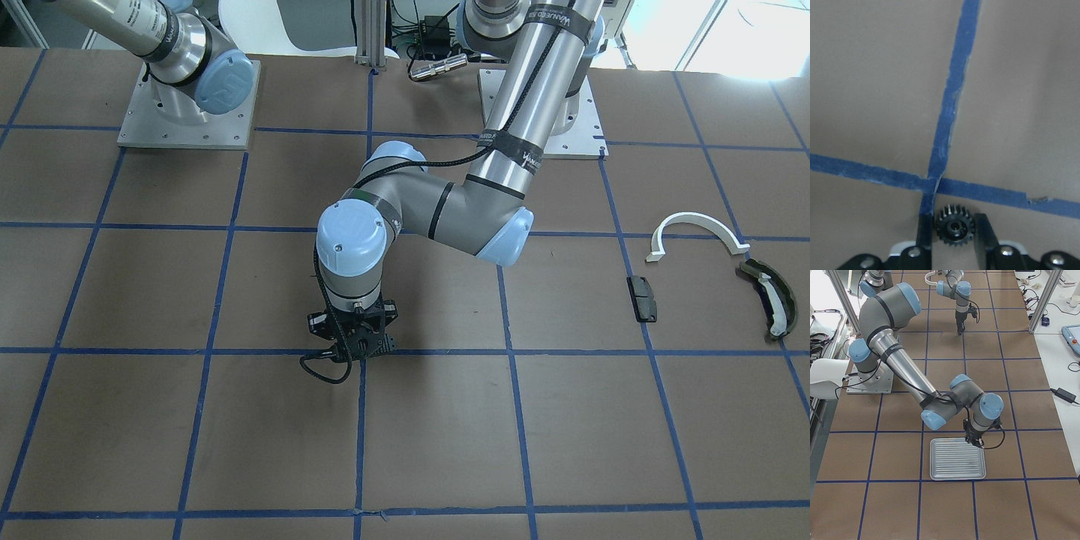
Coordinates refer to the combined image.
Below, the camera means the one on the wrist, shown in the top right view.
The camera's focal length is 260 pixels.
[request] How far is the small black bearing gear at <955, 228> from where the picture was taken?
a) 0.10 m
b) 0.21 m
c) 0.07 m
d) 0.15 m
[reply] d) 0.15 m
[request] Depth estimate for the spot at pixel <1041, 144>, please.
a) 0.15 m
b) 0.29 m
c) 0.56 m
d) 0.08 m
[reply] a) 0.15 m
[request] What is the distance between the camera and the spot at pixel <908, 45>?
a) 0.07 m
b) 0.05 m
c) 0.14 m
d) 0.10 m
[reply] c) 0.14 m
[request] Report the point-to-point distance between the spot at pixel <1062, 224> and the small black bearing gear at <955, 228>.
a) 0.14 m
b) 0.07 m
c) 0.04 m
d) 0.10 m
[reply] b) 0.07 m
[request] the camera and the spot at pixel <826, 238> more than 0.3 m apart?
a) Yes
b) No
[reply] b) No
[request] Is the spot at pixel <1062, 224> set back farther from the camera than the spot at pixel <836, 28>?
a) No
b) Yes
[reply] b) Yes
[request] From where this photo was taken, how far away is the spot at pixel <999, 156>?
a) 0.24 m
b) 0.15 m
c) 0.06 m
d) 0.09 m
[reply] b) 0.15 m
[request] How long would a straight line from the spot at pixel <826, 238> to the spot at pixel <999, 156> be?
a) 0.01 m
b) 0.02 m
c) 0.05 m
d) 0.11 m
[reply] d) 0.11 m
